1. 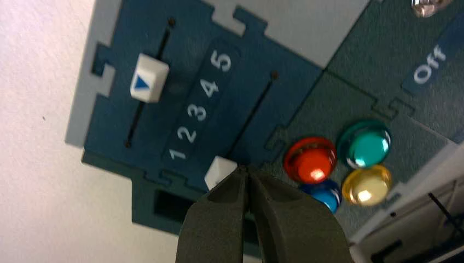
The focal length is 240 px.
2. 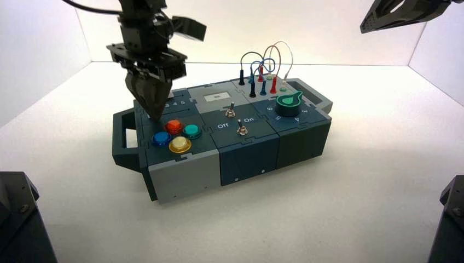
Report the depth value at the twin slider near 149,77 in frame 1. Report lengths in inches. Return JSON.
{"result_in": 4.1}
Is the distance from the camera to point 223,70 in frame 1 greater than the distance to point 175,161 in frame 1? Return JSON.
{"result": false}
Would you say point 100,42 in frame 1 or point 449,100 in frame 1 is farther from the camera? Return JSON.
{"result": "point 449,100 in frame 1"}
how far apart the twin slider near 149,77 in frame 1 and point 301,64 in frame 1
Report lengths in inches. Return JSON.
{"result_in": 2.9}
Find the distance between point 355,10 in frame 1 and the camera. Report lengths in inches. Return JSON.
{"result_in": 4.3}
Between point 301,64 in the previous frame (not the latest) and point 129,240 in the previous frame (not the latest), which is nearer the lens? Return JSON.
{"result": "point 301,64 in the previous frame (not the latest)"}
